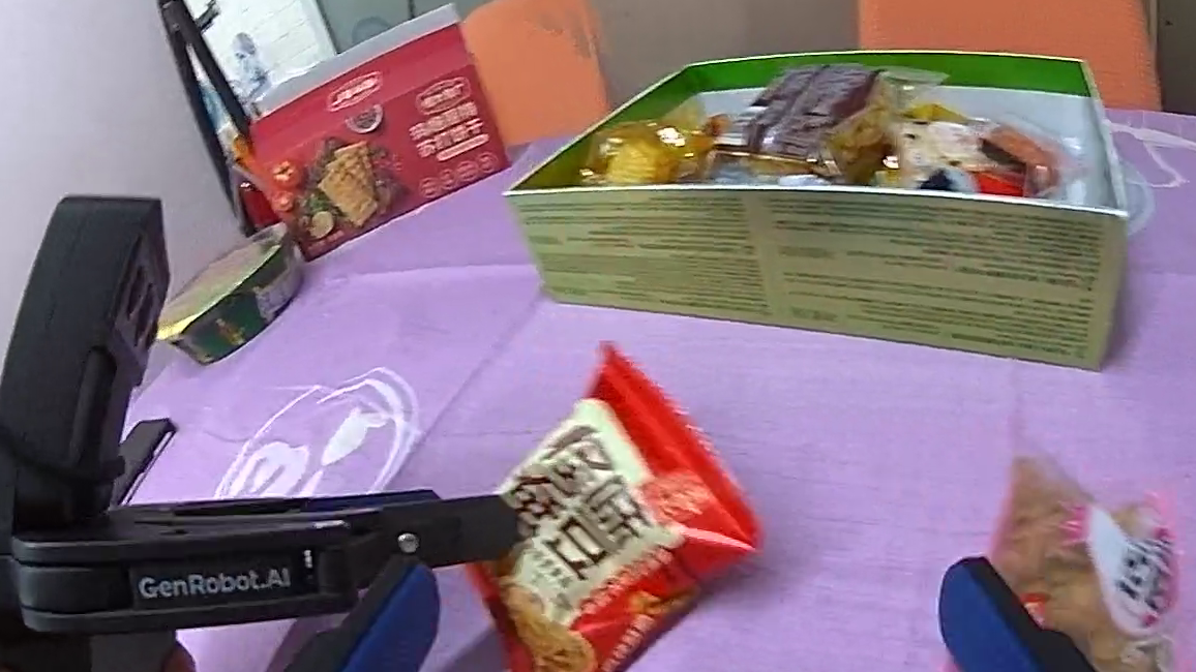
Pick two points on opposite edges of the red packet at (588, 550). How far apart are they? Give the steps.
Real size ≈ 6.2 cm
Edges: (516, 470), (661, 631)
Apparent size = √((661 − 516)² + (631 − 470)²) = 217 px
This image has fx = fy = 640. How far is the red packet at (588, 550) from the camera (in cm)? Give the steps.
Depth = focal length × real size ÷ apparent size = 640 × 6.2 ÷ 217 = 18.3 cm
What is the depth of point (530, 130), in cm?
90.2
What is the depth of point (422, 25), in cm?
47.5
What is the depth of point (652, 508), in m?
0.17
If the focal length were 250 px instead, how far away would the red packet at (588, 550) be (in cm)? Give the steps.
Depth = focal length × real size ÷ apparent size = 250 × 6.2 ÷ 217 = 7.1 cm
